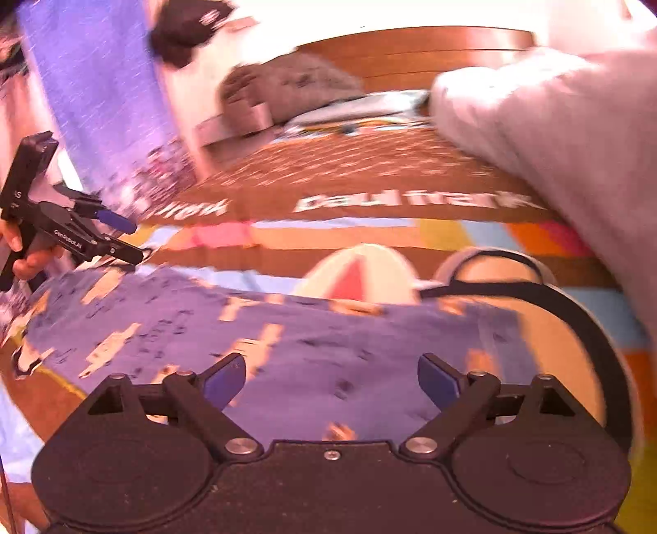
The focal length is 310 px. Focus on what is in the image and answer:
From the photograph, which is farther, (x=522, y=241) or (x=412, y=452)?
(x=522, y=241)

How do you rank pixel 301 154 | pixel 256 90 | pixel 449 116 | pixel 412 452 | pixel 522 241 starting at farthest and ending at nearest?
pixel 256 90 > pixel 301 154 > pixel 449 116 > pixel 522 241 > pixel 412 452

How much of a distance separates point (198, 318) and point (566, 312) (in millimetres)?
348

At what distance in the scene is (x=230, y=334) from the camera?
10.45 inches

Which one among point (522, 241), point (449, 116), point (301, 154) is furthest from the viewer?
point (301, 154)

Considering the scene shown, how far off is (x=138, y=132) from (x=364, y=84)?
118.7 centimetres

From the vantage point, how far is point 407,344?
0.217 metres

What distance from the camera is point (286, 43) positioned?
1.461 m

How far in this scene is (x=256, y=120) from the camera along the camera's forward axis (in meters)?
1.254

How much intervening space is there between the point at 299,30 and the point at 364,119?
892 mm

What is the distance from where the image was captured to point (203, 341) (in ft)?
0.859

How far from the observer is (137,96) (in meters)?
0.912

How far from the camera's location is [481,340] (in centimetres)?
20.2

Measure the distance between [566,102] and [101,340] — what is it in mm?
567

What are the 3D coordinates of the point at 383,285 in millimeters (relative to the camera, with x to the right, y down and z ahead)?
(49, 1, 296)

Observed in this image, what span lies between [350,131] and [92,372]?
121.7 cm

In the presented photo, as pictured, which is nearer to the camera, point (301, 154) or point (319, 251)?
point (319, 251)

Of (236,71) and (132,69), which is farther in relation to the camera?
(236,71)

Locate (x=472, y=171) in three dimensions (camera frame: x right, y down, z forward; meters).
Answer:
(0.270, -0.218, 0.527)

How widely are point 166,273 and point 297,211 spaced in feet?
0.757

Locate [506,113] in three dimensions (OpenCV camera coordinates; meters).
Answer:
(0.313, -0.307, 0.428)

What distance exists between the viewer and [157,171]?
3.508 feet

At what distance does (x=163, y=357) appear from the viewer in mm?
245
